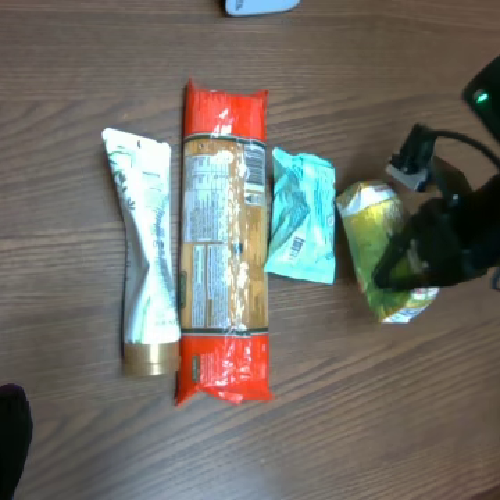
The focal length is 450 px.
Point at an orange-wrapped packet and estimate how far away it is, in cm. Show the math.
Pixel: (222, 278)
Edge pixels: (224, 93), (224, 399)
Apparent span = 399 - 93 = 306 px
True span ≈ 28.8 cm
Depth = focal length * true span / apparent span = 450 * 28.8 / 306 = 42.4 cm
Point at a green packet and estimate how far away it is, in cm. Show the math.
Pixel: (303, 217)
Edge pixels: (299, 278), (307, 154)
Apparent span = sqrt((307 - 299)^2 + (278 - 154)^2) = 124 px
True span ≈ 12.2 cm
Depth = focal length * true span / apparent span = 450 * 12.2 / 124 = 44.3 cm
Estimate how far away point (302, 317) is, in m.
0.465
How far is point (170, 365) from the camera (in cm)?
38.6
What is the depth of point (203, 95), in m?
0.429
